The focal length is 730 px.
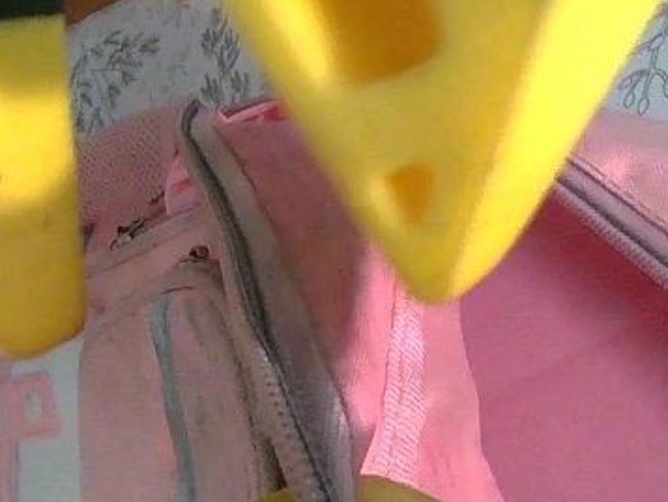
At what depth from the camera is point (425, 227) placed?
6.1cm

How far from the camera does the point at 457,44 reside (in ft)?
0.16

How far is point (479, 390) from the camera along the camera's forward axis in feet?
0.72

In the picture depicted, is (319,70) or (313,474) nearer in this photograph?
(319,70)

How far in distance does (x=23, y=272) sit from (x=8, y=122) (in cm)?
2.7

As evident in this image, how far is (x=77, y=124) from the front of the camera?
45.0 centimetres

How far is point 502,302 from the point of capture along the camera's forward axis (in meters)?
0.22

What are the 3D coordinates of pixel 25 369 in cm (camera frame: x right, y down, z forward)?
(-11.6, 4.5, 27.3)

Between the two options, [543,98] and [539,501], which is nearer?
[543,98]

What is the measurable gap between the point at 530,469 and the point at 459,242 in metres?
0.17

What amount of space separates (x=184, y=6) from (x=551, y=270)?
0.931 ft

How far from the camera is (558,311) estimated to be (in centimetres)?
21.3

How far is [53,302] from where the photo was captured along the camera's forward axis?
130 mm

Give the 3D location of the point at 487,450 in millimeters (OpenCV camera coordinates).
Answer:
(45, 58, 214)

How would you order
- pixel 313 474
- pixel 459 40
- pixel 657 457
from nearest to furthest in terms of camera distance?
pixel 459 40 < pixel 313 474 < pixel 657 457

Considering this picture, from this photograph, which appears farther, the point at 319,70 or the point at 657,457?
the point at 657,457

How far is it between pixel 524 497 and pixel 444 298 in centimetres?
16.0

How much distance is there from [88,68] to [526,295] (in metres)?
0.34

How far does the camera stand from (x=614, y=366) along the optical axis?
0.20 m

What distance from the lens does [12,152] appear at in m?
0.13

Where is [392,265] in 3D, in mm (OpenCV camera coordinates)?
(5, 1, 66)

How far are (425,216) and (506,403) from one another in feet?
0.55

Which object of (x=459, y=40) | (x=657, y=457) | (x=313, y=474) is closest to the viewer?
(x=459, y=40)
